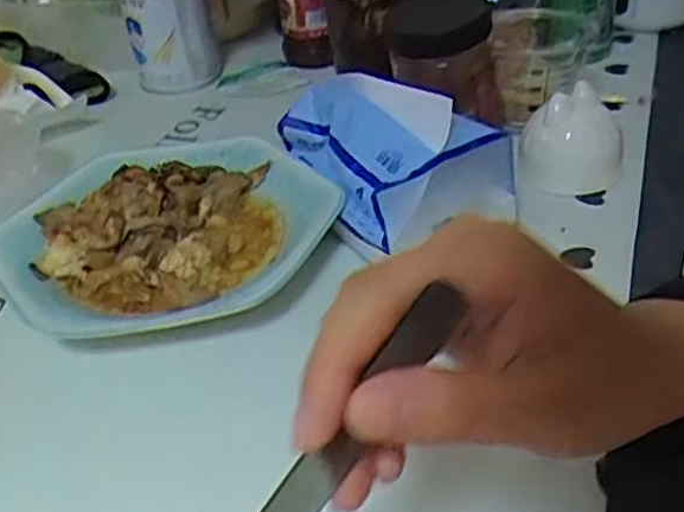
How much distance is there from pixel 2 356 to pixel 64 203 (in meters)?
0.134

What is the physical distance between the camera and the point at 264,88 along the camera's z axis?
683mm

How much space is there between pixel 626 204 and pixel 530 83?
11.6cm

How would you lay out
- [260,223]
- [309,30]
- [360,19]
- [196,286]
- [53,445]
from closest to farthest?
[53,445] < [196,286] < [260,223] < [360,19] < [309,30]

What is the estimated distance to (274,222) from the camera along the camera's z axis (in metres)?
0.498

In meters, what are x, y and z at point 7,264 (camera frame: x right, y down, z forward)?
(-0.190, 0.005, 0.456)

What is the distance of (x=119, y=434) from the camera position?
15.96 inches

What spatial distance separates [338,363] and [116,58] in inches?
23.93

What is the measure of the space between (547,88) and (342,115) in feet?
0.593

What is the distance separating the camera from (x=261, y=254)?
1.557 feet

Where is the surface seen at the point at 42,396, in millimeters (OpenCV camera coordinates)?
(-151, 71, 400)

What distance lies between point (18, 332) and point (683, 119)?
0.769 meters

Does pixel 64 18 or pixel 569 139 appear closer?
pixel 569 139

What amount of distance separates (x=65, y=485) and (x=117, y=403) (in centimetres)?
5.0

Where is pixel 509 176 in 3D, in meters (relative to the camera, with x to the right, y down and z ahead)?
(0.100, -0.048, 0.463)

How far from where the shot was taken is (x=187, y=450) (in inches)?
16.11

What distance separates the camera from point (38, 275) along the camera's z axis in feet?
1.502

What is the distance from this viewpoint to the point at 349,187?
0.451 metres

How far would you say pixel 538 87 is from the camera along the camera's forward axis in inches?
21.87

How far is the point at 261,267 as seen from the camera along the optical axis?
1.514 ft

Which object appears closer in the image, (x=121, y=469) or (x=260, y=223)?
(x=121, y=469)

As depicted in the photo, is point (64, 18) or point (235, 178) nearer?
point (235, 178)

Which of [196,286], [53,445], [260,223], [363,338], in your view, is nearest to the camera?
[363,338]
